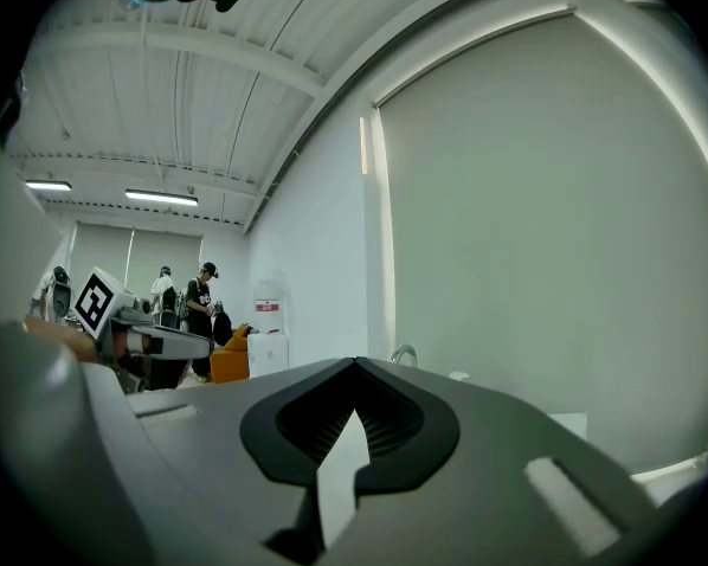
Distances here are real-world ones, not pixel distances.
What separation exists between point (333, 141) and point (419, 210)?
0.92 m

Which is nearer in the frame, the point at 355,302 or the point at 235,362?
the point at 355,302

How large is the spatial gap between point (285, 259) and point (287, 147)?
1.22m

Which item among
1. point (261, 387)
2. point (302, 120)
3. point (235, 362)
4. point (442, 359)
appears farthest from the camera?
point (235, 362)

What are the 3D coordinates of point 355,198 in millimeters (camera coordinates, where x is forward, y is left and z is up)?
(858, -8, 433)

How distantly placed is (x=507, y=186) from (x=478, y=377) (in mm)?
704

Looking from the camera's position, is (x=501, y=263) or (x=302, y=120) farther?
(x=302, y=120)

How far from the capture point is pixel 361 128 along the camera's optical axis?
2.849 feet

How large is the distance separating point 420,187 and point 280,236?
1561 millimetres

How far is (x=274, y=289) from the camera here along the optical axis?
1.52 m

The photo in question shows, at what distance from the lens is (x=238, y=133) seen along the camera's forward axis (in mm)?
1414

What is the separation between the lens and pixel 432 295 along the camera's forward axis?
70.7cm

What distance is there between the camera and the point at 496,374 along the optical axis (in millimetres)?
490

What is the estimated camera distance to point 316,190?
1226 millimetres

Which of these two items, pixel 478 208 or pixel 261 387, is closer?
pixel 261 387

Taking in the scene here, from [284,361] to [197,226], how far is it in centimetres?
409.3

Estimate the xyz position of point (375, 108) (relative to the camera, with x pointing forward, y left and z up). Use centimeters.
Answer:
(99.3, -15.8, 130.3)

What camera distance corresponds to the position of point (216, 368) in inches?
67.92

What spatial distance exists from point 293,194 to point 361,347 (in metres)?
1.59

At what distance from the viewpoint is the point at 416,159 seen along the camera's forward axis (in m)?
0.77

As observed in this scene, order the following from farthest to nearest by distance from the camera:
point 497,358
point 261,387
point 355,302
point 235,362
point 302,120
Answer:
point 235,362, point 302,120, point 355,302, point 497,358, point 261,387

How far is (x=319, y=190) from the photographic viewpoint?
47.21 inches

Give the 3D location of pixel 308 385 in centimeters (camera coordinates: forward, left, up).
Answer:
(7.3, 2.0, -4.5)
